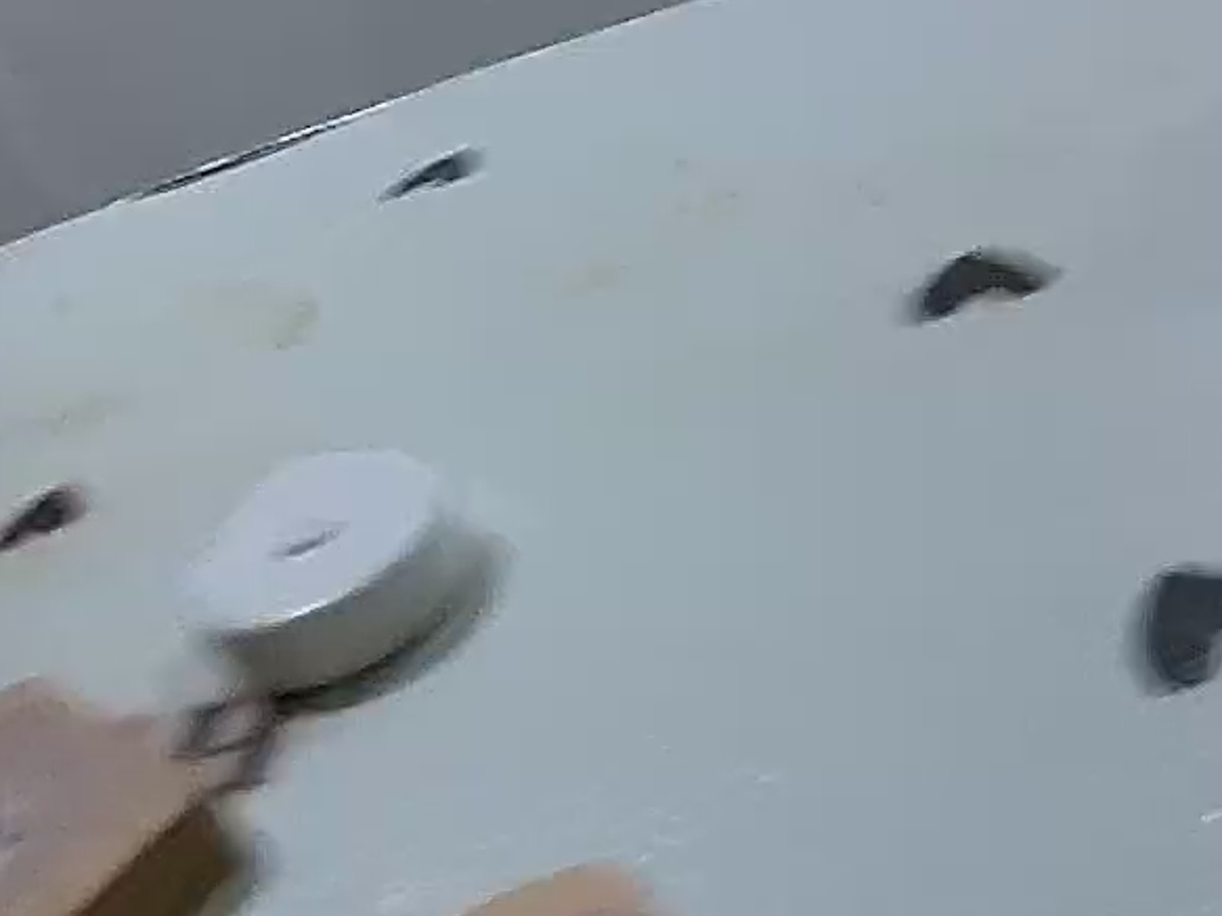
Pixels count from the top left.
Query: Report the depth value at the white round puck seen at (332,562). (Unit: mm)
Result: approximately 262 millimetres
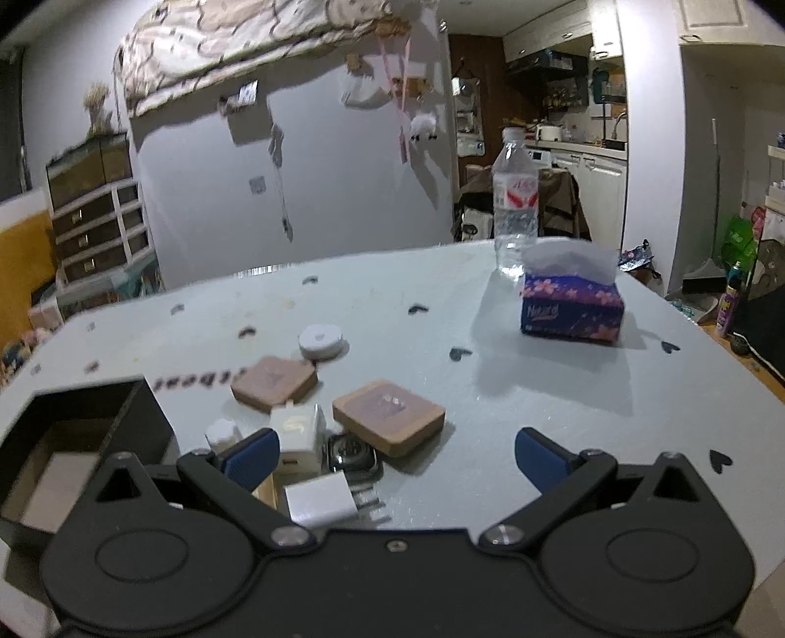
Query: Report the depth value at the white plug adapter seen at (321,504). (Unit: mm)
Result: approximately 203 millimetres
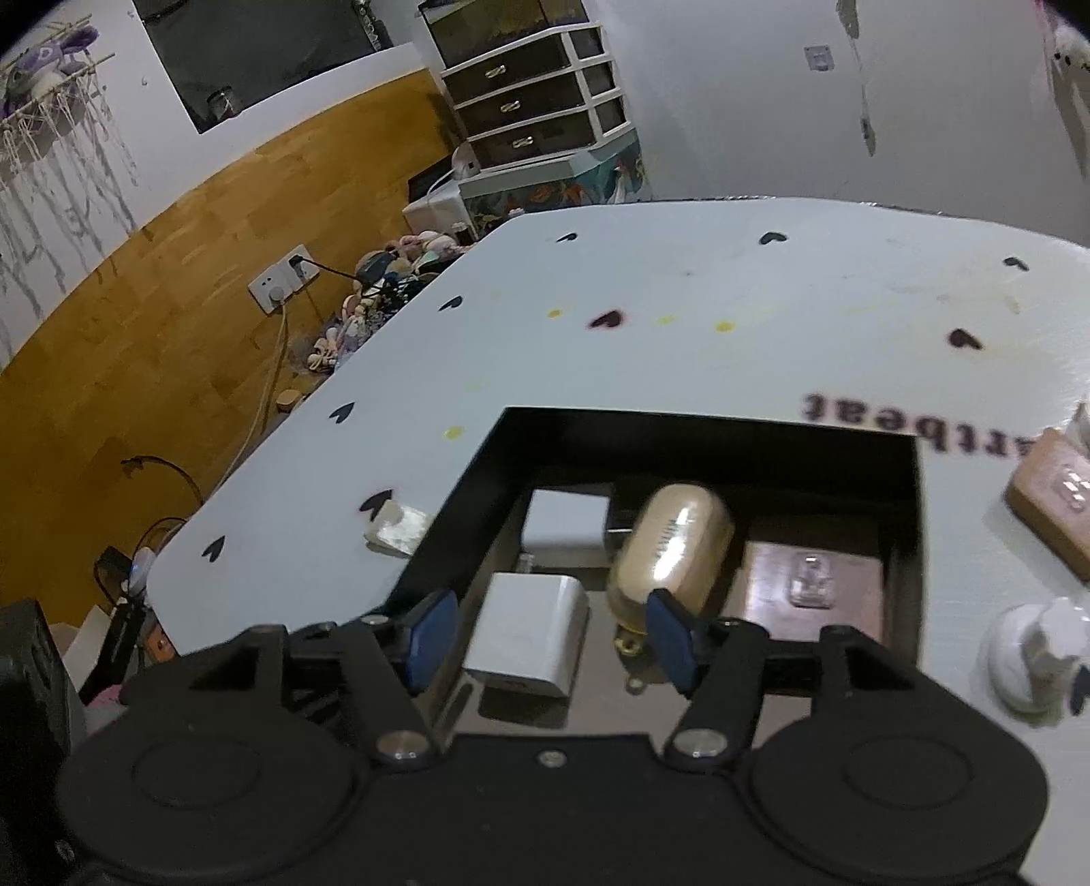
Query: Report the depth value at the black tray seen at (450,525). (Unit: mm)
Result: approximately 224 millimetres
